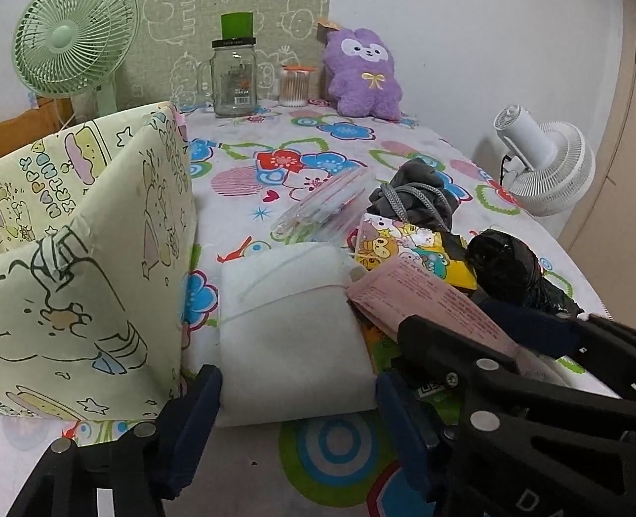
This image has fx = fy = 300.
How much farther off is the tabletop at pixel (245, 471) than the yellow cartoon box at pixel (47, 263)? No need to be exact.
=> 51 mm
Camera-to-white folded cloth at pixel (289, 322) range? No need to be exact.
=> 129 mm
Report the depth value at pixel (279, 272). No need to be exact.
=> 150 mm
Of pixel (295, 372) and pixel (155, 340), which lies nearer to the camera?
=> pixel (155, 340)
